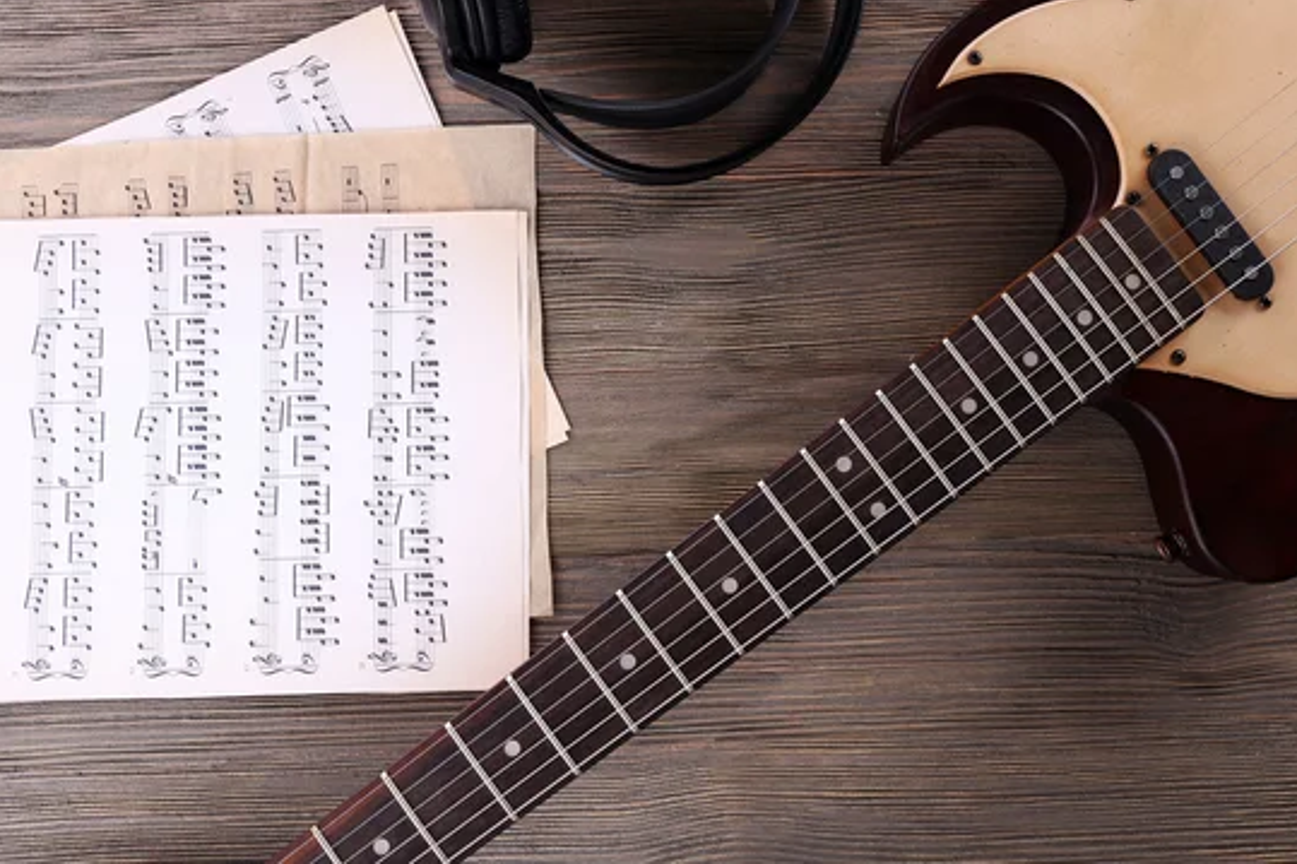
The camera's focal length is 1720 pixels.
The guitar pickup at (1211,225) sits 69.2cm from the camera.
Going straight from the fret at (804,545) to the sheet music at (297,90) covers 30.6cm.
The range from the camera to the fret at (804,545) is 68.8cm.
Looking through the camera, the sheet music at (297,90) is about 76.6cm away.
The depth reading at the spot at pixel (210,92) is 76.6cm.
